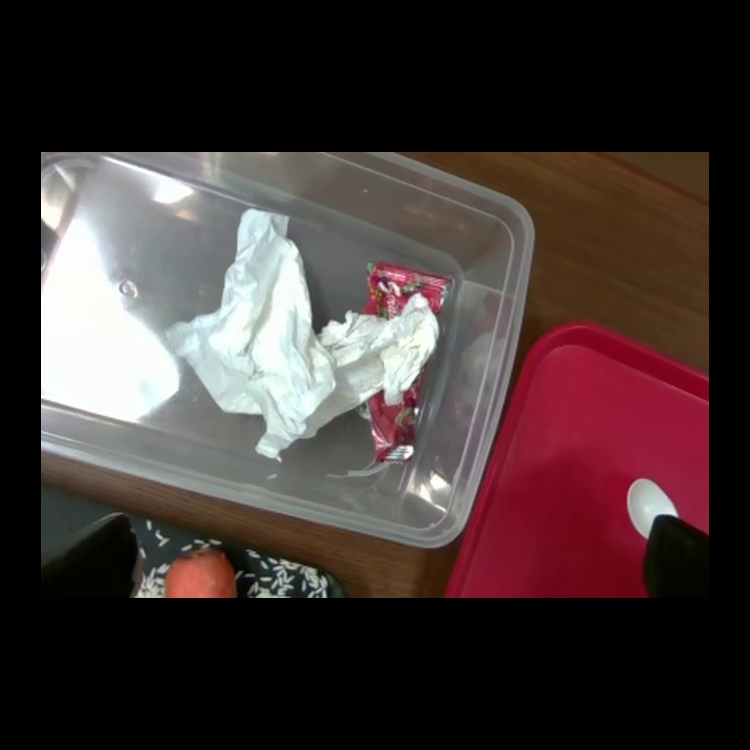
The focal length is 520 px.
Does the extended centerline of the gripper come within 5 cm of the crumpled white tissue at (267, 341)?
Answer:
Nope
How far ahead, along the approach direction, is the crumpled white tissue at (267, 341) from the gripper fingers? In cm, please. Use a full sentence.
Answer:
The axial distance from the jaws to the crumpled white tissue at (267, 341) is 21.6 cm.
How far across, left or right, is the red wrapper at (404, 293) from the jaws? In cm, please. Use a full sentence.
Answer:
The arm's lateral step to align the jaws with the red wrapper at (404, 293) is 0.5 cm to the right.
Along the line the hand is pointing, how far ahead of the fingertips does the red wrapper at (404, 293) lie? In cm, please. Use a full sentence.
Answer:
The red wrapper at (404, 293) lies ahead of the gripper tips, along the gripper axis, by 25.6 cm.
